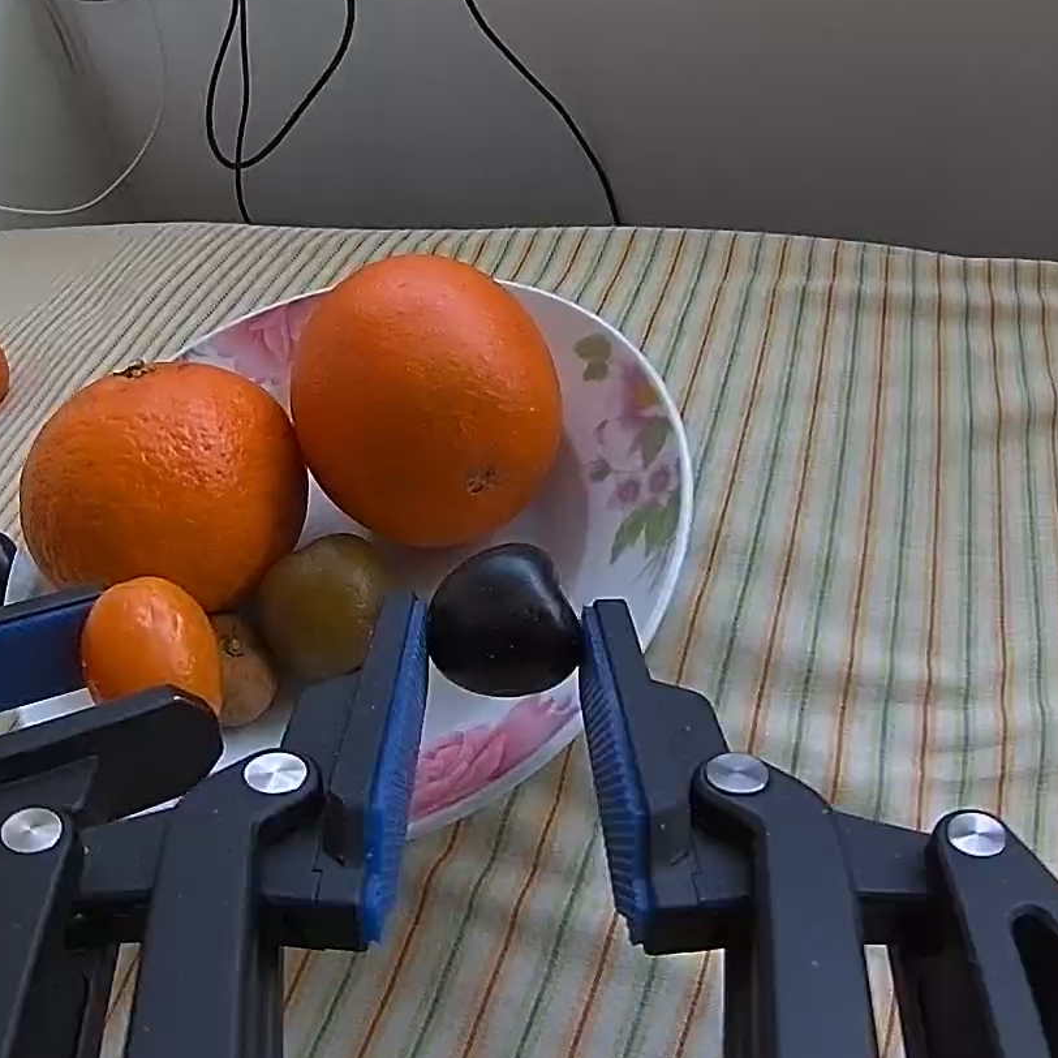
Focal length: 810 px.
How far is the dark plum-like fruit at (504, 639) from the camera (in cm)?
12.0
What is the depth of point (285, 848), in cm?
7.0
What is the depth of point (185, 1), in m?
0.449
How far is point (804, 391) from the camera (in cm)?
22.2
